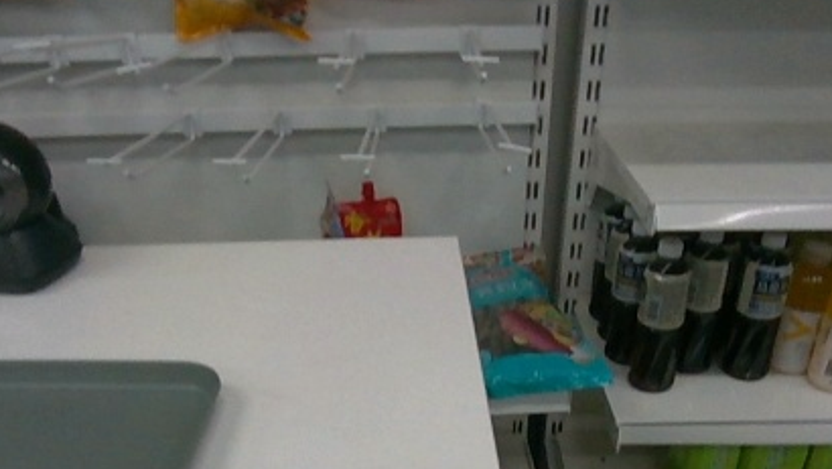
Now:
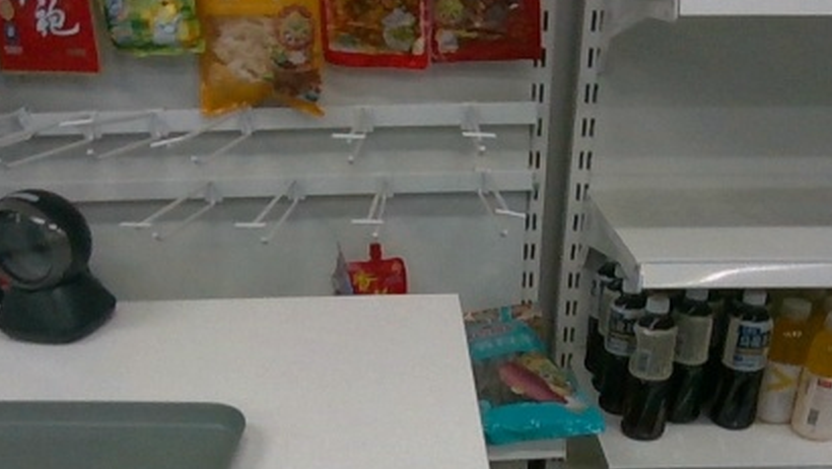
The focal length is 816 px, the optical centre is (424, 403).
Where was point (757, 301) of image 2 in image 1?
[777, 244]
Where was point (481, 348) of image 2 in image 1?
[481, 294]
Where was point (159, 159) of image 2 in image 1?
[132, 89]
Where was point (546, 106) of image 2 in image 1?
[552, 31]
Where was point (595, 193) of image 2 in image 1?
[604, 127]
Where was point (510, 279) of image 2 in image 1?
[511, 220]
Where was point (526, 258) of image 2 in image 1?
[529, 198]
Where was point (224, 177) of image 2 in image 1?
[203, 110]
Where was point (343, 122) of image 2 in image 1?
[332, 48]
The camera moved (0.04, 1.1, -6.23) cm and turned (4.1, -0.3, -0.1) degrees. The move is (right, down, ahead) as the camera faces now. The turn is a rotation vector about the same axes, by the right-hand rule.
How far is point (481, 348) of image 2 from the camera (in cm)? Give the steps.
Match in image 1: (481, 294)
Lens distortion: small
Corrected for the turn = (481, 294) rotated by (-4.1, 0.3, 0.1) degrees = (485, 353)
Disparity in y = 353 - 348 = 5 px, too small to triangulate
Depth by eye ≈ 120.1 cm
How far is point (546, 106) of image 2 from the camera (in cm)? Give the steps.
Match in image 1: (552, 31)
Lens distortion: small
Corrected for the turn = (552, 31) rotated by (-4.1, 0.3, 0.1) degrees = (553, 99)
Disparity in x = 553 - 546 = 7 px, too small to triangulate
Depth by eye ≈ 118.3 cm
